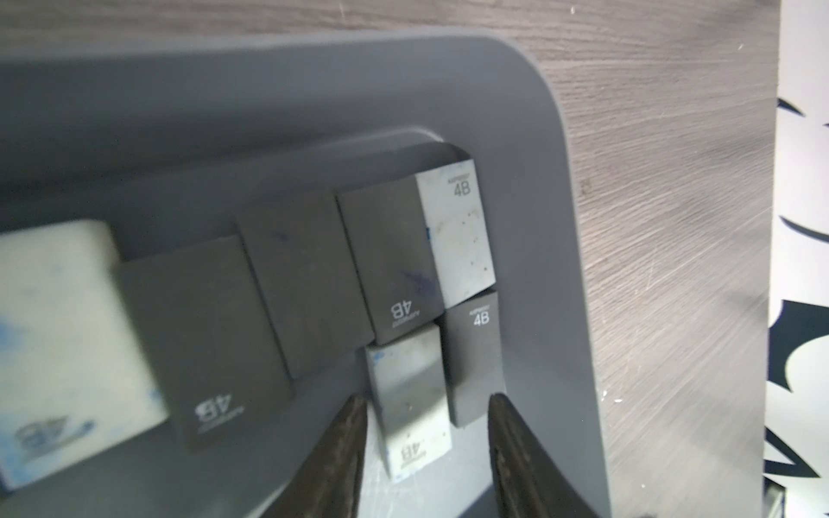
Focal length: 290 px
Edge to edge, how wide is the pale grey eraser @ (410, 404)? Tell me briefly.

Approximately 0.024 metres.

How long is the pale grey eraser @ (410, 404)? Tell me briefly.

Looks like 0.042 metres.

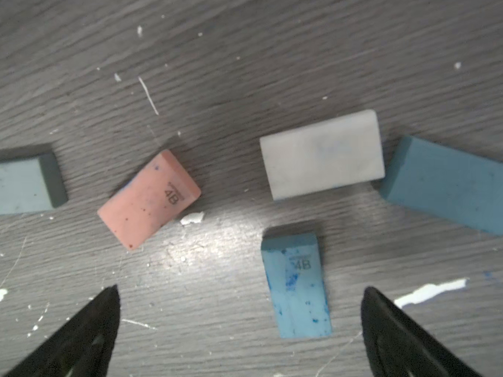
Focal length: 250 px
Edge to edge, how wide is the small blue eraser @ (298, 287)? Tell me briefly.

Approximately 0.024 metres.

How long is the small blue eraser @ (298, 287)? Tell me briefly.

Looks like 0.046 metres.

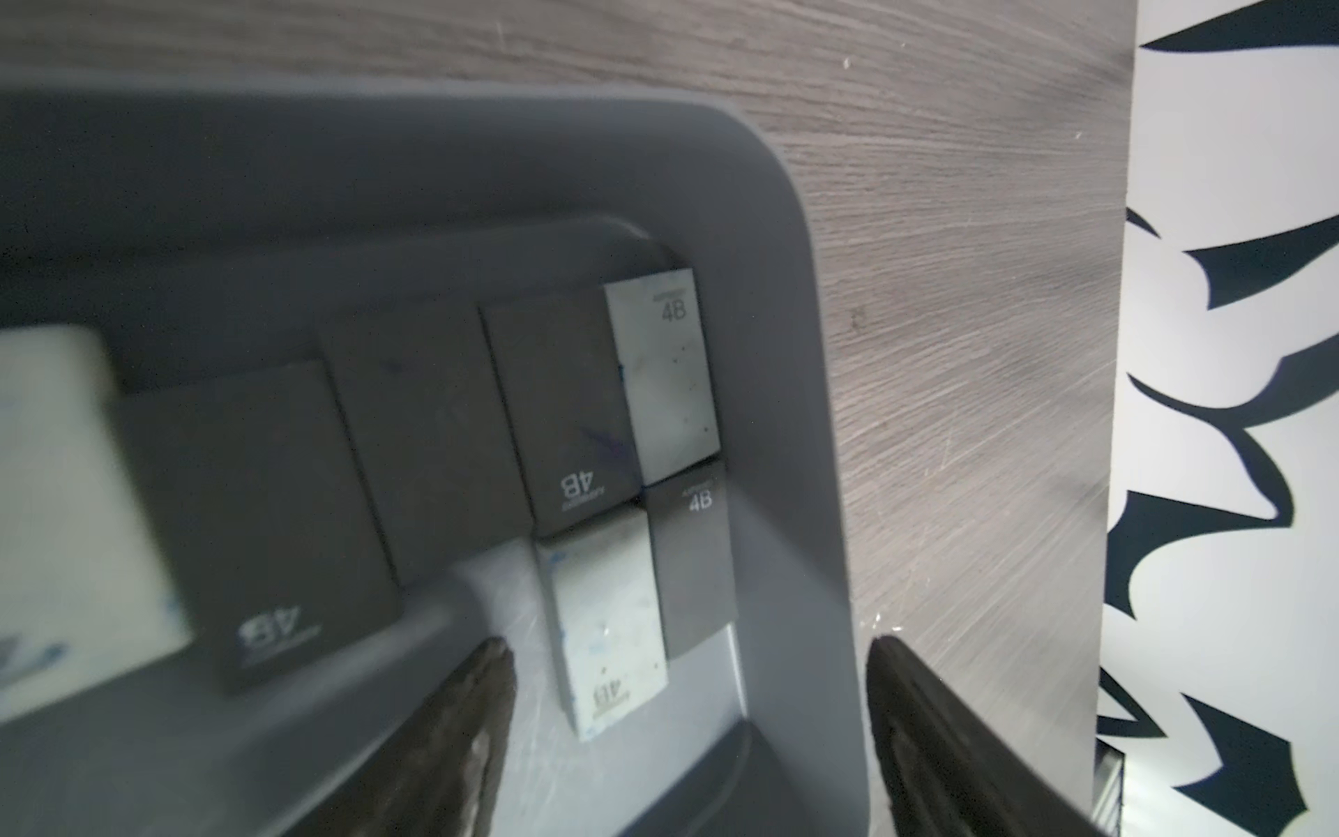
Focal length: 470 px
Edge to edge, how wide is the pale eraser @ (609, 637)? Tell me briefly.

Approximately 0.024 metres.

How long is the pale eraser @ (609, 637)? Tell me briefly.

Looks like 0.044 metres.

